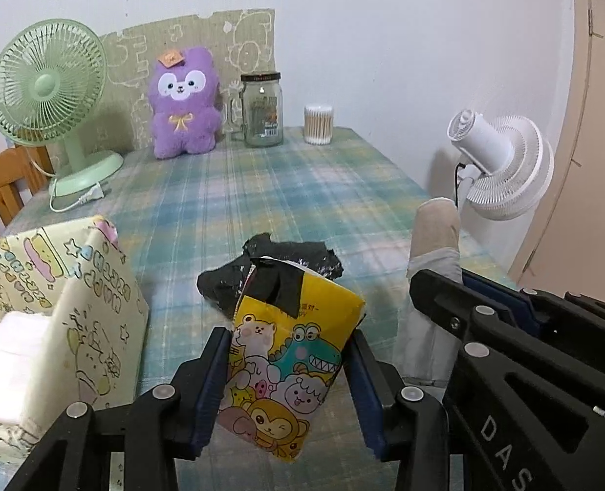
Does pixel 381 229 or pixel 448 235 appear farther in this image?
pixel 381 229

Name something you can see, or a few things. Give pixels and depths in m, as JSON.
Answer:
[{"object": "bench", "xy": [272, 190], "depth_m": 0.395}, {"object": "tissue pack", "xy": [289, 356], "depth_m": 0.103}]

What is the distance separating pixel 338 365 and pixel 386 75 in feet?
2.28

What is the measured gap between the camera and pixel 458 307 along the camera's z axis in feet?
0.33

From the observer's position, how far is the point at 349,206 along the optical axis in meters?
0.36

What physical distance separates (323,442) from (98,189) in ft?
1.49

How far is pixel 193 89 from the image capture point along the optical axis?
46.4 cm

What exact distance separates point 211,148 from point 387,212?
35.3 centimetres

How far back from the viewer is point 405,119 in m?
0.68

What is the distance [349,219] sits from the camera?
339mm

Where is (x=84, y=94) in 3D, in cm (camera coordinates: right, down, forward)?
(-33.8, -24.5, 33.7)

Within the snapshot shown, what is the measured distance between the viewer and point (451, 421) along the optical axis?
61 mm

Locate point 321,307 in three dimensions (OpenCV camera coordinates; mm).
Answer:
(7, 22, 105)

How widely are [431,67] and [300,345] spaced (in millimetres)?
771

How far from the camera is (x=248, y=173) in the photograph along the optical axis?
44.2 centimetres

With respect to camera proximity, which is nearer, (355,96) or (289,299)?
(289,299)

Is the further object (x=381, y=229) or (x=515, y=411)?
(x=381, y=229)

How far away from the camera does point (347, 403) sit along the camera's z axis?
172 millimetres
